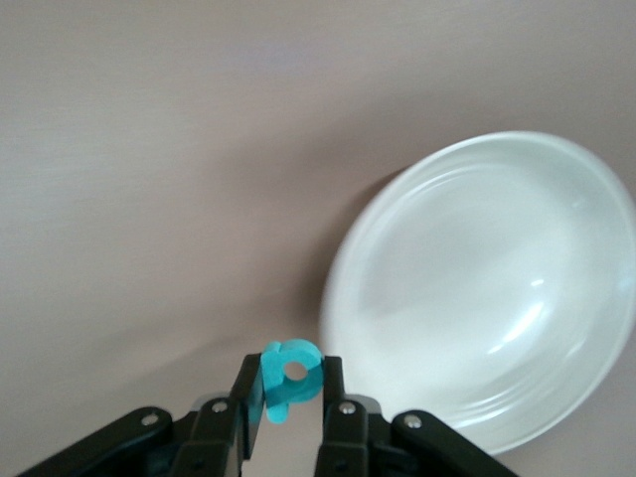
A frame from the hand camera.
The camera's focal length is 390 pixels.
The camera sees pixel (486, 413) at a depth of 0.253 m.
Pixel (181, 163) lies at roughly 0.198 m from the camera.
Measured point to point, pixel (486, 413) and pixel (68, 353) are 0.257 m apart.
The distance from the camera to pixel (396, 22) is 0.201 m.
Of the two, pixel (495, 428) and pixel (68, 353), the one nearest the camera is pixel (68, 353).
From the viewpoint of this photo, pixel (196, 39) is 0.187 m away.
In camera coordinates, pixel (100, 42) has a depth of 0.180 m.
